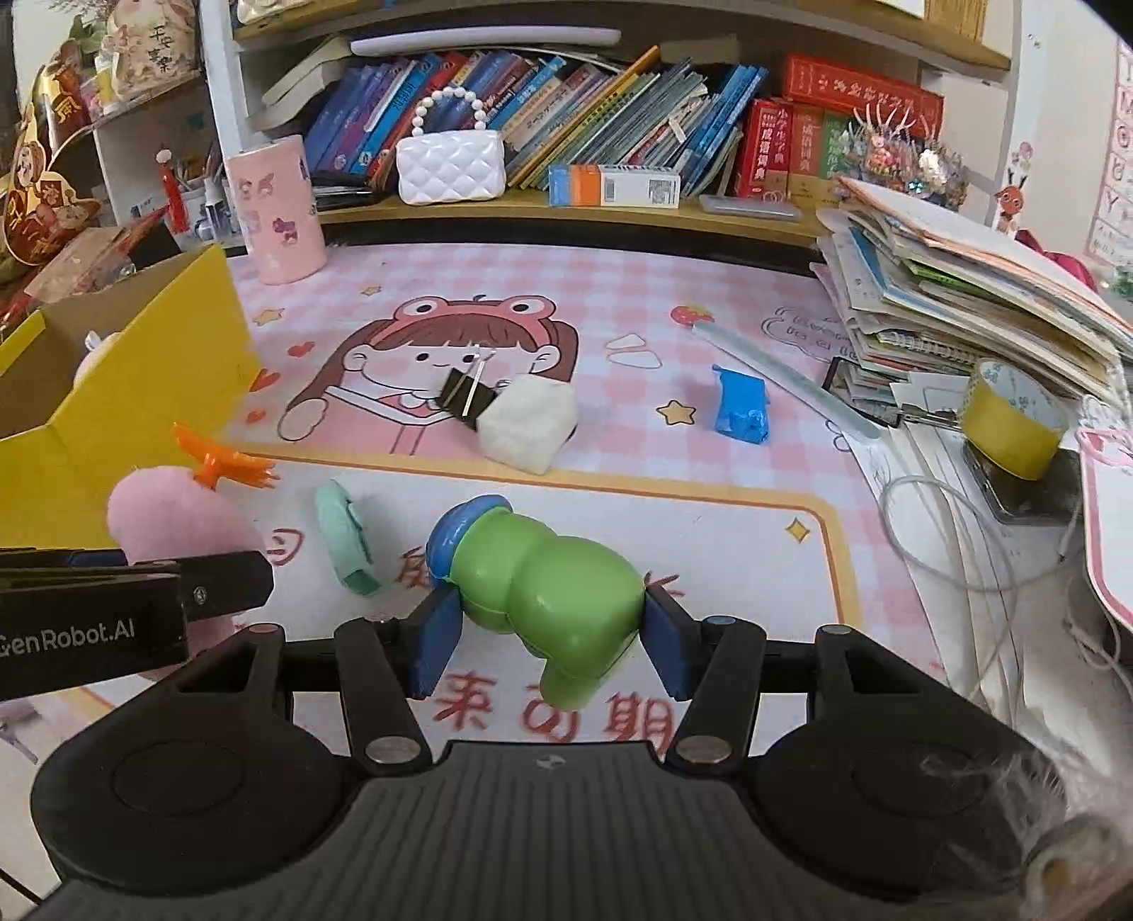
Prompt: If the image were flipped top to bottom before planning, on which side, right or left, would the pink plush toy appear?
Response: Left.

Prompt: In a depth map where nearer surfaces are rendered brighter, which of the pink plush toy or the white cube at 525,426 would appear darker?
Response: The white cube.

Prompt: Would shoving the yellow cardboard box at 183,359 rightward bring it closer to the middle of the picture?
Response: Yes.

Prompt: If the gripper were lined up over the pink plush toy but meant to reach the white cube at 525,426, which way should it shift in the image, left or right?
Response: Right.

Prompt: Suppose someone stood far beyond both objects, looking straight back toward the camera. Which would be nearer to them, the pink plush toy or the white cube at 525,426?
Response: The white cube.

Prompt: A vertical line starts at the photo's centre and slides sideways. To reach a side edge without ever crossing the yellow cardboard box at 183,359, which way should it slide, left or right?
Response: Right.

